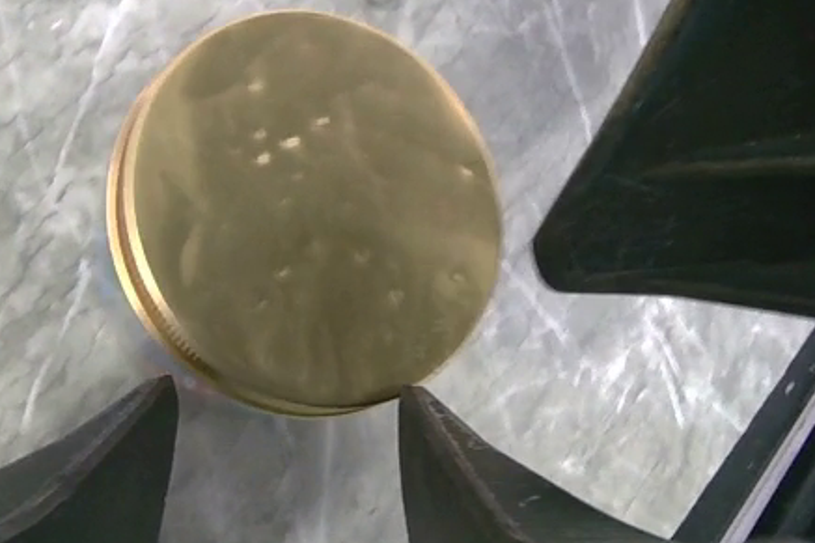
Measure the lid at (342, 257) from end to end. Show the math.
Actual span ≈ 7.9 cm
Edge pixels: (168, 68), (440, 364)
Span in pixels = sqrt((440 - 168)^2 + (364 - 68)^2) = 402 px
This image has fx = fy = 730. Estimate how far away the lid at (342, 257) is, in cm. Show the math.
Distance from the camera = focal length * actual span / span in pixels = 730 * 7.9 / 402 = 14.3 cm
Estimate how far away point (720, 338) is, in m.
0.28
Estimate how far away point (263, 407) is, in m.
0.14
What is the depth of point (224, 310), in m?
0.14
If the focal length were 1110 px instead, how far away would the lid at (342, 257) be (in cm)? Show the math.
Distance from the camera = focal length * actual span / span in pixels = 1110 * 7.9 / 402 = 21.8 cm
